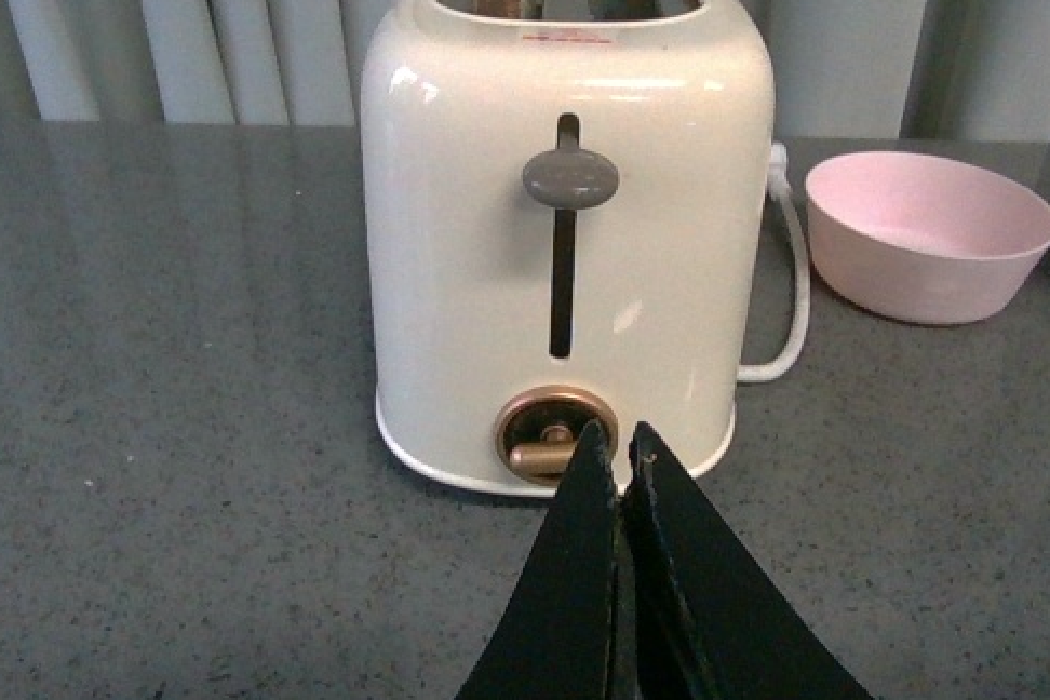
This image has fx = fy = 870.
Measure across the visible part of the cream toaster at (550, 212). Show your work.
True size ≈ 11.4 cm
Edge pixels: (366, 212), (761, 212)
Size in pixels = 761 - 366 = 395 px
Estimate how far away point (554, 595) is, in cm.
7.0
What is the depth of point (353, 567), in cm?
27.3
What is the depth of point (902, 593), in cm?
27.0
